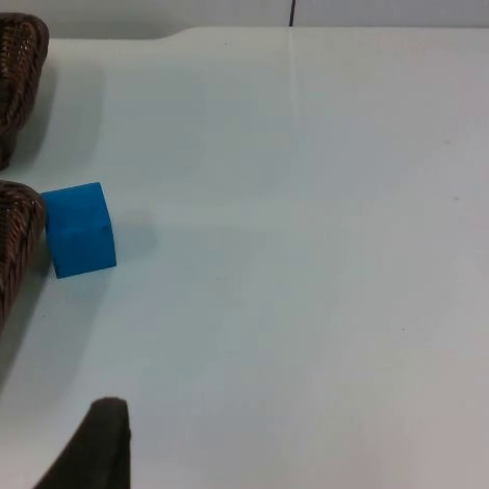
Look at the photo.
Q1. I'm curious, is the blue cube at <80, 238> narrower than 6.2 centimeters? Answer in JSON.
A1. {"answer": true}

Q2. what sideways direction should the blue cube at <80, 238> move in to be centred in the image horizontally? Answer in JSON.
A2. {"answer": "right"}

